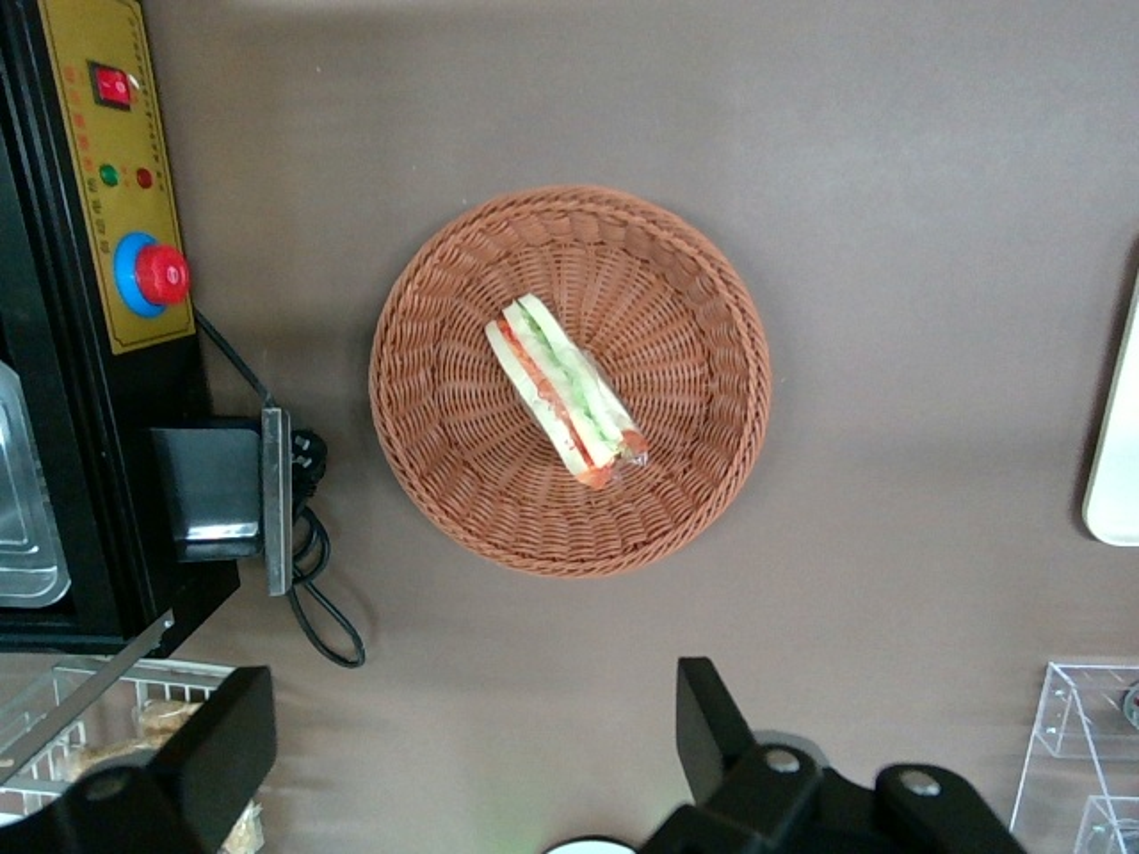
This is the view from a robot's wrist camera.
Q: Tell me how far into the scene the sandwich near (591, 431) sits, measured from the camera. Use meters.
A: approximately 0.452 m
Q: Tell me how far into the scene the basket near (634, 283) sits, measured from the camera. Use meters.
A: approximately 0.522 m
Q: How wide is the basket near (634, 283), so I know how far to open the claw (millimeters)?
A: approximately 291 mm
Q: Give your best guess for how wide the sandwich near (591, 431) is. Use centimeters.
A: approximately 5.4 cm
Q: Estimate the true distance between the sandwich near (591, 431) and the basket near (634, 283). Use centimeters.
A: approximately 13.7 cm
